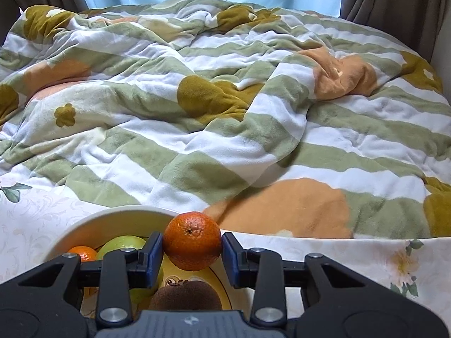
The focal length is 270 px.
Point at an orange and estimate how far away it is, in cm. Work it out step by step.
Pixel: (191, 236)
Edges: (192, 211), (192, 271)
Size in the image = 271 - 211 = 60 px
Actual size ≈ 3.1 cm
Distance from the camera = focal length × actual size / size in the image = 270 × 3.1 / 60 = 13.9 cm
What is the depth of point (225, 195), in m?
0.410
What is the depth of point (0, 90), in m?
0.690
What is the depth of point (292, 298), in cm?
16.5
